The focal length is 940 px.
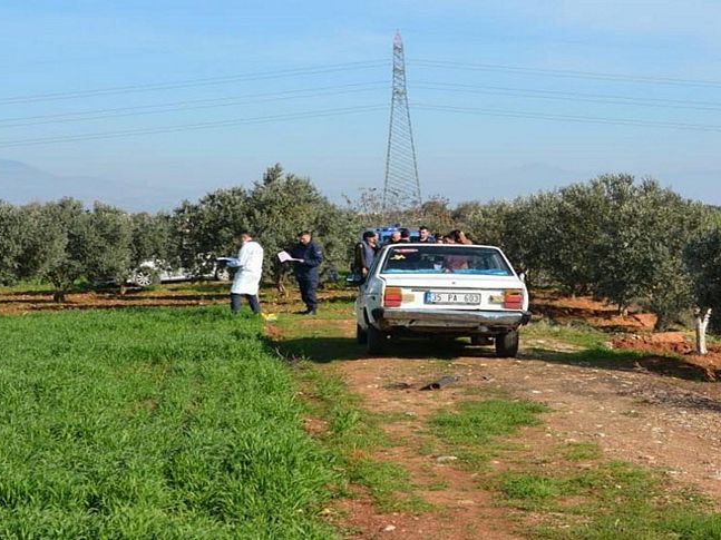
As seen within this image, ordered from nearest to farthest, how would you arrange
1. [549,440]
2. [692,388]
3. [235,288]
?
[549,440] < [692,388] < [235,288]

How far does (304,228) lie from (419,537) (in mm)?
26364

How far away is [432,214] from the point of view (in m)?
51.5

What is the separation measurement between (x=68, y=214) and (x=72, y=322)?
2098cm

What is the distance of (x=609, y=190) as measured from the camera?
2811cm

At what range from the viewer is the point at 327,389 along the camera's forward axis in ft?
32.3

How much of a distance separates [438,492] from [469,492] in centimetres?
20

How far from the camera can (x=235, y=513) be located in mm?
5203

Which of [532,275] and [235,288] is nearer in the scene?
[235,288]

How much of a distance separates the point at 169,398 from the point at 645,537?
481 cm

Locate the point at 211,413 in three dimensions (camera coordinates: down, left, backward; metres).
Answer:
(1.16, 1.20, -7.57)

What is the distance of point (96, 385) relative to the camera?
905 centimetres

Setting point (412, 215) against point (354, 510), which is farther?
point (412, 215)

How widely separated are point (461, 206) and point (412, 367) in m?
63.3

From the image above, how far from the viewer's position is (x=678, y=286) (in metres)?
21.6

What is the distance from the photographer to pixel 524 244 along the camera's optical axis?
106 feet

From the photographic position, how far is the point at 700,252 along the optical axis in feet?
40.5

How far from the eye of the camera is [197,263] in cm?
3268

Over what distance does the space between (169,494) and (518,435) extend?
3325mm

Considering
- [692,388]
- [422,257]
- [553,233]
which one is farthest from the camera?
[553,233]

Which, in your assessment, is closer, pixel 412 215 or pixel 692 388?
pixel 692 388

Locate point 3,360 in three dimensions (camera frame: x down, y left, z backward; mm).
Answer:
(1092, 4312, -11349)

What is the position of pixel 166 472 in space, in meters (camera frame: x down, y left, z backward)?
(1.24, 1.19, -5.76)
